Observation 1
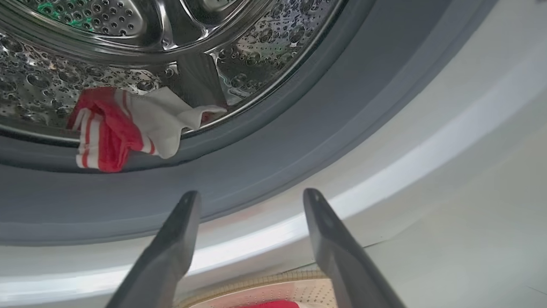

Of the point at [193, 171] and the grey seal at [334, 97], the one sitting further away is the point at [193, 171].
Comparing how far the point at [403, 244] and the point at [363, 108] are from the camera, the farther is the point at [403, 244].
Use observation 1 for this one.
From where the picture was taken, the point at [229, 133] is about 7.3 inches away.
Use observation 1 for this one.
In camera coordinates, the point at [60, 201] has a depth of 5.8 inches.
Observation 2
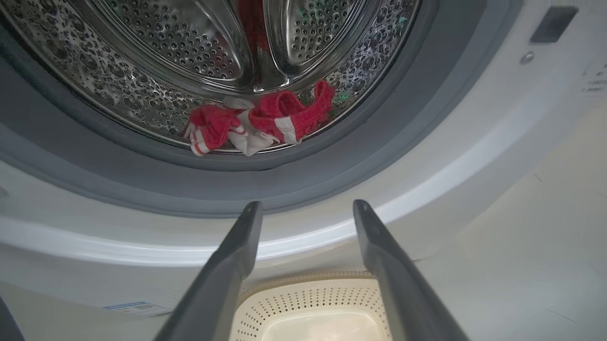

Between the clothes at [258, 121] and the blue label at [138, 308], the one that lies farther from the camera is the blue label.
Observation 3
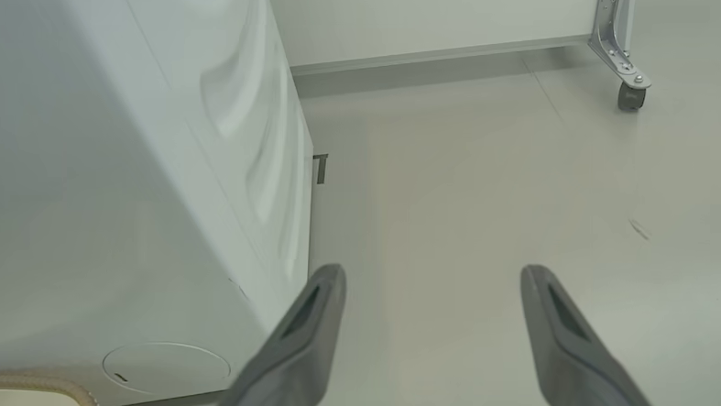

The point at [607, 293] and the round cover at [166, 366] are 18.7 inches apart.
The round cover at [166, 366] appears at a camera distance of 16.4 inches.
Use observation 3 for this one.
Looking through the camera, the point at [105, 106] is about 9.6 inches away.
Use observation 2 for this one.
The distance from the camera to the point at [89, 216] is 7.4 inches.
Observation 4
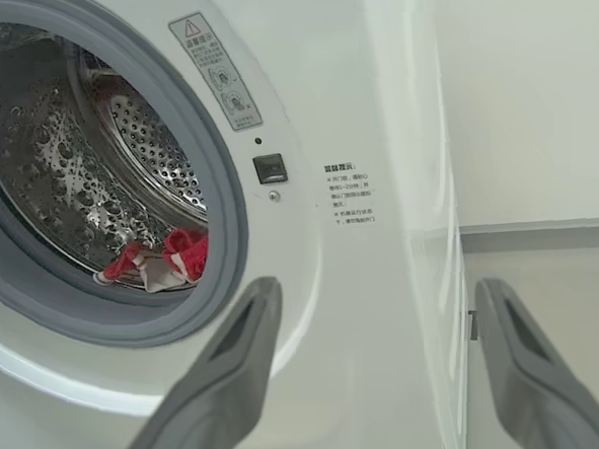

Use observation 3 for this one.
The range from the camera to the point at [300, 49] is 33.8 inches.
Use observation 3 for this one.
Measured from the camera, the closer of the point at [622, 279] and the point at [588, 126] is the point at [622, 279].
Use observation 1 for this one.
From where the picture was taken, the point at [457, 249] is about 19.1 inches away.
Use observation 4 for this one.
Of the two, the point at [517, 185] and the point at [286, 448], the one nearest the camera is the point at [286, 448].
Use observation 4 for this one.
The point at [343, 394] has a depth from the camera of 16.9 inches.
